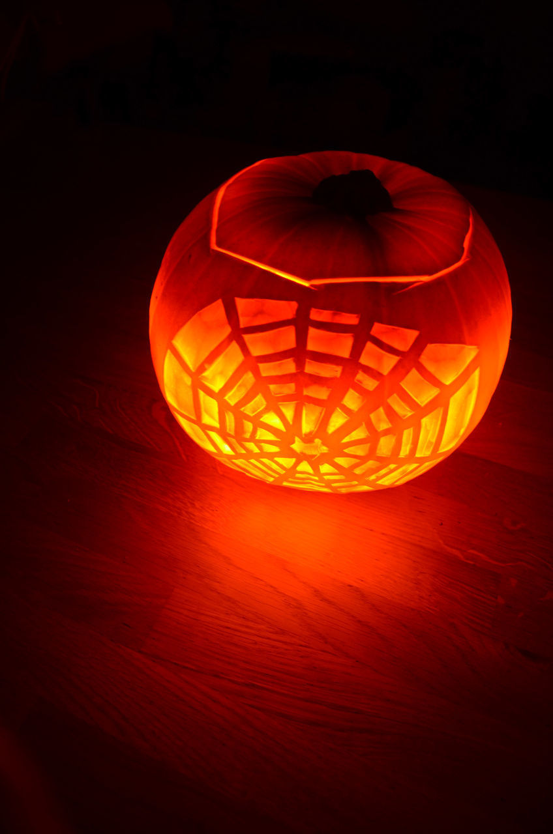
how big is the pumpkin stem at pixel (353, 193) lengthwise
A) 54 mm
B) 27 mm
A)
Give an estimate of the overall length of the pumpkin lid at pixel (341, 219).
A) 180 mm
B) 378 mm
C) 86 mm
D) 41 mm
A)
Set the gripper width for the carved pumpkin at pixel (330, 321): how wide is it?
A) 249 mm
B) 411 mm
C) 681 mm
A)
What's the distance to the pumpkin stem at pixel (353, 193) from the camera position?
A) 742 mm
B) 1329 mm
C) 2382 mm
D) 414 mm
A)
